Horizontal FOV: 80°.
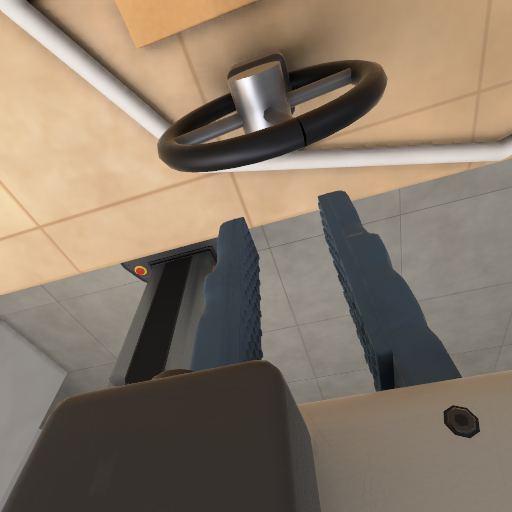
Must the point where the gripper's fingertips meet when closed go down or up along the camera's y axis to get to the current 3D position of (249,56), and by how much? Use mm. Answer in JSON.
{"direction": "up", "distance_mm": 167}

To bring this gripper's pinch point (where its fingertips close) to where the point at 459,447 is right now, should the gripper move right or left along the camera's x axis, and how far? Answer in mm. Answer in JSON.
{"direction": "right", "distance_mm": 28}

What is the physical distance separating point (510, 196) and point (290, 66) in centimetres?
147.0

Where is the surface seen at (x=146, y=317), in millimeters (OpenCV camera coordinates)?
(-342, 192, 957)

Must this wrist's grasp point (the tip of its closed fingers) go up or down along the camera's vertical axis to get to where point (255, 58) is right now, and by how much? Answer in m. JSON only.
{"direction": "up", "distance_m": 0.155}

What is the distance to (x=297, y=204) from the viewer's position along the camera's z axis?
0.362m

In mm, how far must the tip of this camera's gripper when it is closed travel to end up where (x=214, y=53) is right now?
218

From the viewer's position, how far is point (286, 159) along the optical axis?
12.38 inches

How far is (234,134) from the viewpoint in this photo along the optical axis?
0.312 meters

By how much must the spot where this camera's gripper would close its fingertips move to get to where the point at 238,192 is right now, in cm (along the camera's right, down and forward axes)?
(-1.9, -6.4, 21.5)

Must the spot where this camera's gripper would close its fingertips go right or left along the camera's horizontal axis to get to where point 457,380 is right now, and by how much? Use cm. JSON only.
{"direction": "right", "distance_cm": 3.4}

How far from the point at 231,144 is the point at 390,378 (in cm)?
12.8

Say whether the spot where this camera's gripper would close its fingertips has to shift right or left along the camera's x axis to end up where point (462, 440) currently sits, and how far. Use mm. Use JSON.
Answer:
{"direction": "right", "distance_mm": 29}

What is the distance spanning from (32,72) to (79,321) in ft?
5.880

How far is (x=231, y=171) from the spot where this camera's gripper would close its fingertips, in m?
0.207

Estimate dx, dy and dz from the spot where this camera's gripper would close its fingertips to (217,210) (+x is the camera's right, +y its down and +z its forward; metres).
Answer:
(-0.045, -0.045, 0.230)

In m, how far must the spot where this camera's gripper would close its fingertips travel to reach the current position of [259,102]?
0.107

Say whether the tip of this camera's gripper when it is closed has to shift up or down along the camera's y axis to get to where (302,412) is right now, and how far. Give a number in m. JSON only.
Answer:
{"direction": "down", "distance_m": 0.035}

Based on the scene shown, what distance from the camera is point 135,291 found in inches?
64.16

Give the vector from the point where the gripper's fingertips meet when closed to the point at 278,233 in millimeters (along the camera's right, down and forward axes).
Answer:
(105, -94, 1272)
